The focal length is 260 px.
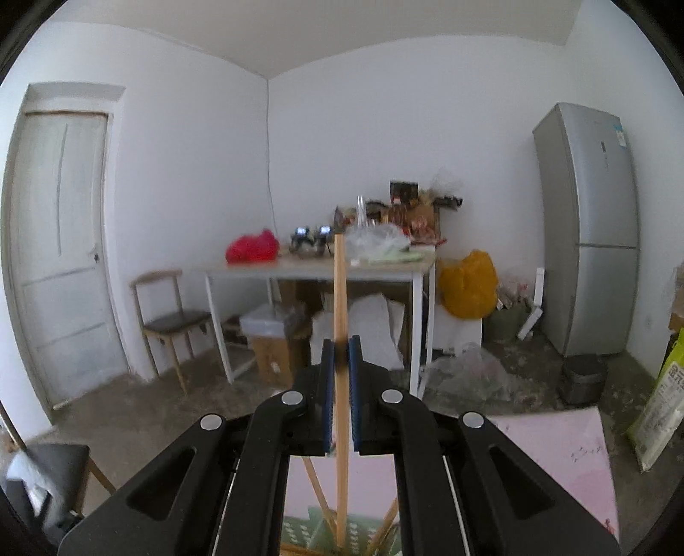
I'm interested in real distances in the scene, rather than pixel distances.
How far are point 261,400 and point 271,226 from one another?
179.1cm

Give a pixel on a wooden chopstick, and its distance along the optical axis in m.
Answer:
(340, 291), 0.143 m

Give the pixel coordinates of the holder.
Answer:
[357,531]

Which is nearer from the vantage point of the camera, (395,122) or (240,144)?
(395,122)

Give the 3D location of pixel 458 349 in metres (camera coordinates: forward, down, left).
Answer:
(1.518, 0.423, -0.762)

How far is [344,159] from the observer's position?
6.935 feet

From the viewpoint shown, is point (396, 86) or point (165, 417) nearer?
point (165, 417)

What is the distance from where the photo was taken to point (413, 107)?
5.805 ft

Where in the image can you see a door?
(60, 240)

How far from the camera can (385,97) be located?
1842 millimetres

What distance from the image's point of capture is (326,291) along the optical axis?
211.1 cm

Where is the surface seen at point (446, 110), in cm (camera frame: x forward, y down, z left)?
(165.8, -138.6, -87.1)

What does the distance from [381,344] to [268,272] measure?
30.95 inches

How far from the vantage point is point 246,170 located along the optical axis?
2.198m

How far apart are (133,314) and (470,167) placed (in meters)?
2.591

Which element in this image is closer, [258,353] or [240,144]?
[258,353]

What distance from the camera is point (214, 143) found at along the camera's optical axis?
1821mm

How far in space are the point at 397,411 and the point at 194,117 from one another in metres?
2.355

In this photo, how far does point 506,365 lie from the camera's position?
4.329 feet

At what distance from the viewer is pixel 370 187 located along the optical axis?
206.7 cm

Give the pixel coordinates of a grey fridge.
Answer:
[594,231]
